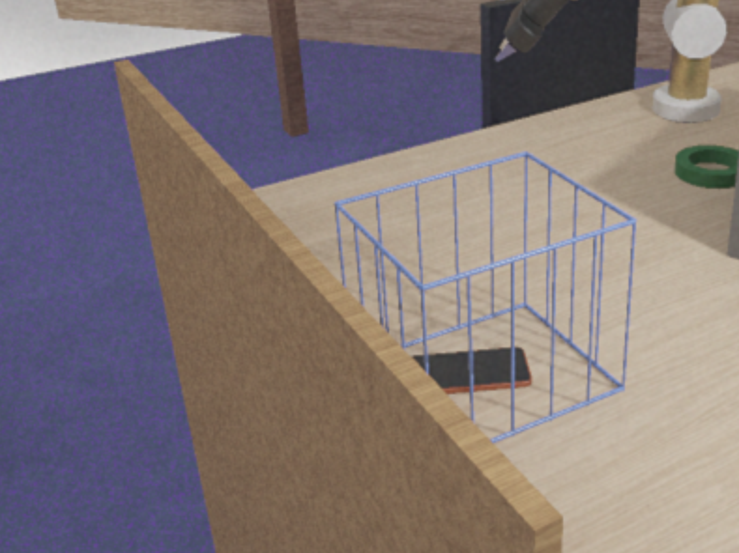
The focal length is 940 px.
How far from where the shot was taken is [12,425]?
255.7 cm

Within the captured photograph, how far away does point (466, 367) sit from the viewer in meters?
1.063

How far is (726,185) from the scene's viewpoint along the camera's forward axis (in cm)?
140.3

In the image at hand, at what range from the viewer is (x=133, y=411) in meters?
2.561

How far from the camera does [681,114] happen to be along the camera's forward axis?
5.330ft
